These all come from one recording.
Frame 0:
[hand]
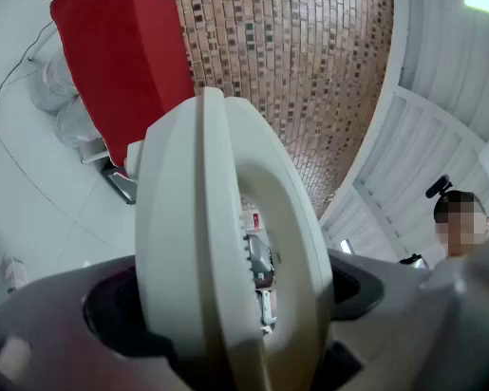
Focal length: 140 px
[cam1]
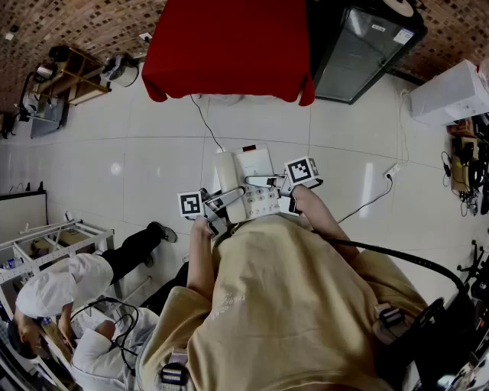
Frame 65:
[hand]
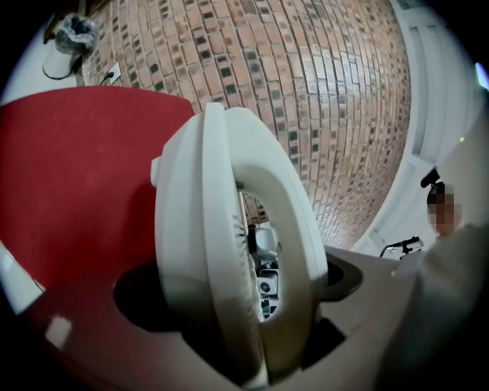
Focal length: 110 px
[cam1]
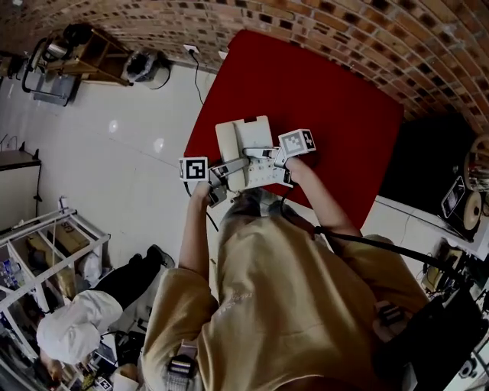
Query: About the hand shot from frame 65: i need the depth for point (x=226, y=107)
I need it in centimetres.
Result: 42.7 cm
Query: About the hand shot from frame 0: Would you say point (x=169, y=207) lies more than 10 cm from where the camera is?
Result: no
